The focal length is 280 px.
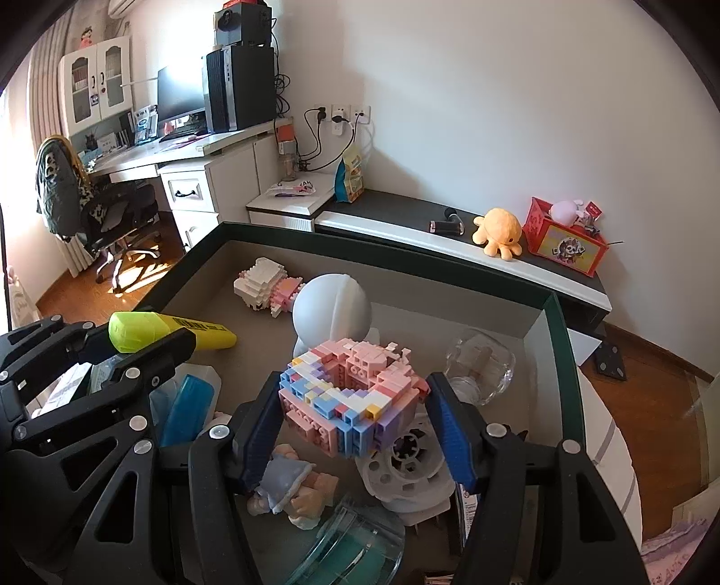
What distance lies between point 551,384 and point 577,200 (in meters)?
1.037

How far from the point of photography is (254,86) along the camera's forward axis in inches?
30.07

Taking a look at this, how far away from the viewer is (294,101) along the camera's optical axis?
961 millimetres

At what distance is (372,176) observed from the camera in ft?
3.659

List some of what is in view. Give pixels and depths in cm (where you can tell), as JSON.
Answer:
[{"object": "small doll", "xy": [293, 491], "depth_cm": 10.2}, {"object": "clear glass", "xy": [479, 367]}, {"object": "block model", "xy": [353, 396], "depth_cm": 9.0}, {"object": "highlighter", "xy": [204, 335], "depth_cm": 15.4}]

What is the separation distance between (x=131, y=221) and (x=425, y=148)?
1.578 meters

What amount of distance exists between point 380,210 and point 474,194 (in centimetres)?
41.4

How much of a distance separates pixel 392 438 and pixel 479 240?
915 millimetres

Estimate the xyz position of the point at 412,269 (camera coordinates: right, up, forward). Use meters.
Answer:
(0.041, 0.028, 0.195)

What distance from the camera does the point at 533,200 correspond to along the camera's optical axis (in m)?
0.887

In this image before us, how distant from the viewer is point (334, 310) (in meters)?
0.134

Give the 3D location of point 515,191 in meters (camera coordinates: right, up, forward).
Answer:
(0.657, 0.477, 0.928)

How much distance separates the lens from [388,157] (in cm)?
103.7

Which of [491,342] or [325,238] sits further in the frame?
[325,238]

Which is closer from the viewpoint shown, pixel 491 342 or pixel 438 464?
pixel 438 464

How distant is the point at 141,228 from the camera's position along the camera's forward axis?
132.6 cm

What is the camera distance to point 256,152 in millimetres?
914

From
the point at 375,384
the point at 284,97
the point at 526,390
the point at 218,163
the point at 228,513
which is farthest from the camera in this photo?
the point at 284,97
